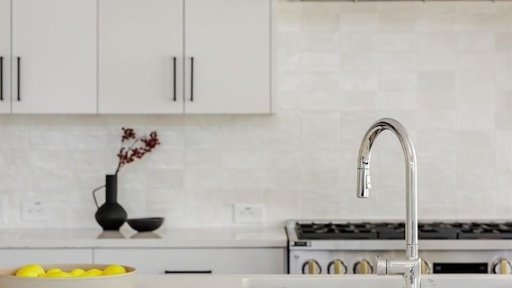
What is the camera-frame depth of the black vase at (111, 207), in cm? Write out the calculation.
Edge pixels: (106, 175), (119, 230)
Physical span across the view ~ 23.7 cm
Apparent span = sqrt((119 - 106)**2 + (230 - 175)**2) = 57 px
Focal length ~ 870 px
Distance = focal length * physical span / apparent span = 870 * 23.7 / 57 = 361.7 cm
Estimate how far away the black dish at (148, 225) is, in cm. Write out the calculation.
Edge pixels: (127, 223), (164, 220)
Physical span across the view ~ 15.3 cm
Apparent span = sqrt((164 - 127)**2 + (223 - 220)**2) = 37 px
Distance = focal length * physical span / apparent span = 870 * 15.3 / 37 = 359.8 cm
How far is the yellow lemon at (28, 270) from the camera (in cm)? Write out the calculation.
Edge pixels: (15, 272), (45, 272)
Physical span across the view ~ 6.9 cm
Apparent span = 45 - 15 = 30 px
Distance = focal length * physical span / apparent span = 870 * 6.9 / 30 = 200.1 cm
